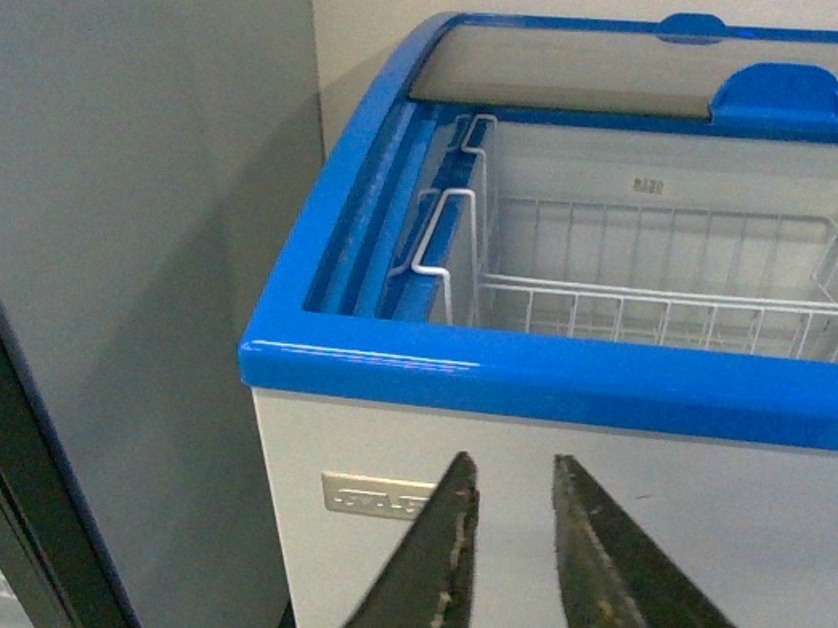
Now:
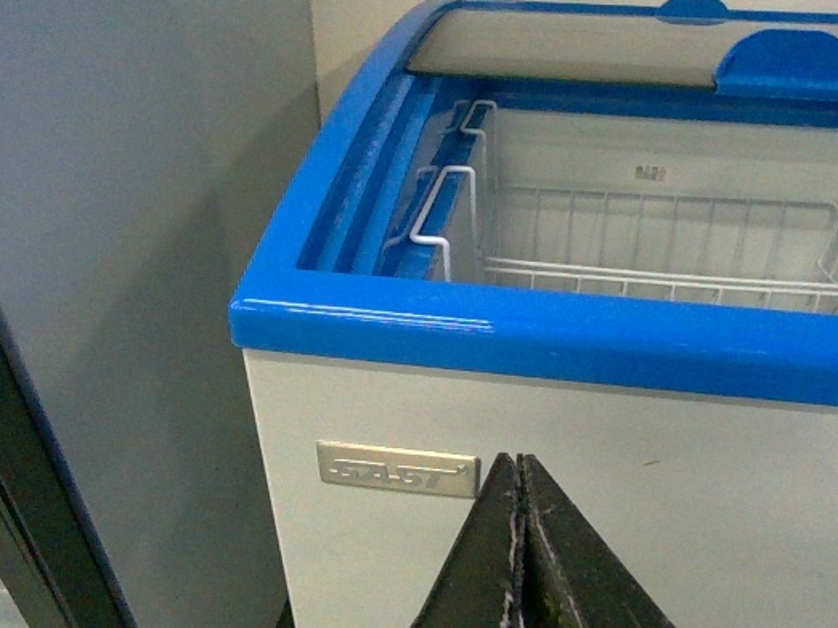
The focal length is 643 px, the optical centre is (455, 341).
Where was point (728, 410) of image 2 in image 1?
[715, 450]
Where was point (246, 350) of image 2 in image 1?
[255, 389]
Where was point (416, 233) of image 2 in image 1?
[418, 263]
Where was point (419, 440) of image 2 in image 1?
[420, 473]
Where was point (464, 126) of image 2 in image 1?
[465, 143]
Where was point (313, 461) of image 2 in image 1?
[319, 491]
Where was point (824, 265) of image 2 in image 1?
[818, 279]
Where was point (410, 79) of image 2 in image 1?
[412, 106]
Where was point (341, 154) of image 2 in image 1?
[345, 189]
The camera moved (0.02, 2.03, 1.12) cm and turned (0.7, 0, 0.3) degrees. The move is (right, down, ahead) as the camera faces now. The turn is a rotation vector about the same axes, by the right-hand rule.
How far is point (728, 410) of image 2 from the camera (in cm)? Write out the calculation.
In image 1: (715, 450)
Lens distortion: small
Without the rotation = (715, 450) rotated by (-0.7, 0, -0.3) degrees = (716, 457)
Disparity in y = 457 - 410 = 47 px
Pixels from centre = 457 - 341 = 116 px
Depth = (focal length * move down - pixels from centre * move ahead) / disparity = (643 * 2.03 - 116 * 1.12) / 47 = (1305.29 - 129.92) / 47 = 1175.37 / 47 = 25.0 cm
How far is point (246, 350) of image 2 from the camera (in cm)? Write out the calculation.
In image 1: (255, 389)
Lens distortion: small
Without the rotation = (255, 389) rotated by (-0.7, 0, -0.3) degrees = (255, 398)
Disparity in y = 398 - 350 = 48 px
Pixels from centre = 398 - 341 = 57 px
Depth = (focal length * move down - pixels from centre * move ahead) / disparity = (643 * 2.03 - 57 * 1.12) / 48 = (1305.29 - 63.84) / 48 = 1241.45 / 48 = 25.9 cm
